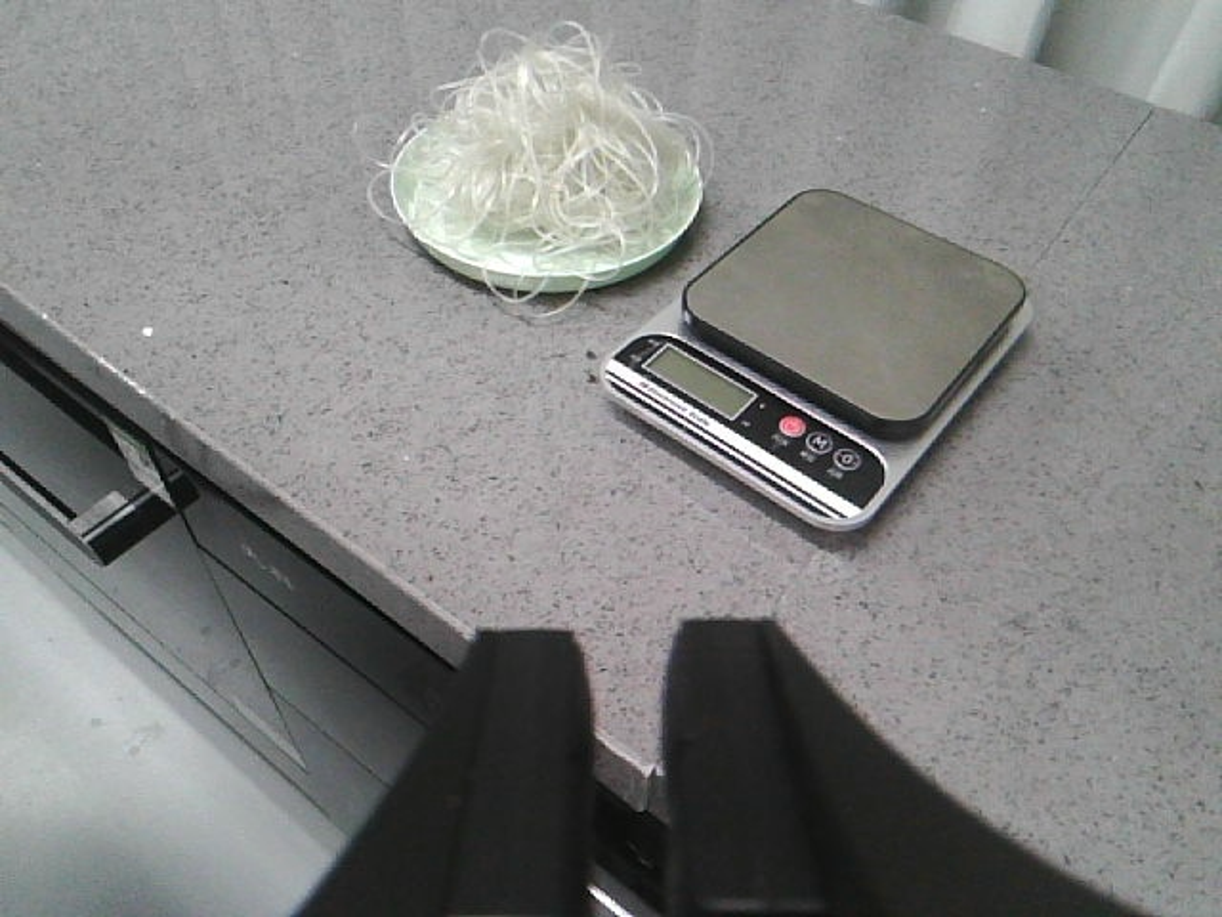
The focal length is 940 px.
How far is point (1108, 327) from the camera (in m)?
0.526
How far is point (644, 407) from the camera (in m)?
0.442
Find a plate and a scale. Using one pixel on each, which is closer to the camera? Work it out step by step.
Plate: pixel (478, 256), depth ≈ 52.2 cm
Scale: pixel (812, 363), depth ≈ 44.4 cm
Comparison: 44.4 < 52.2
Answer: scale
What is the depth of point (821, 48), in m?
0.729
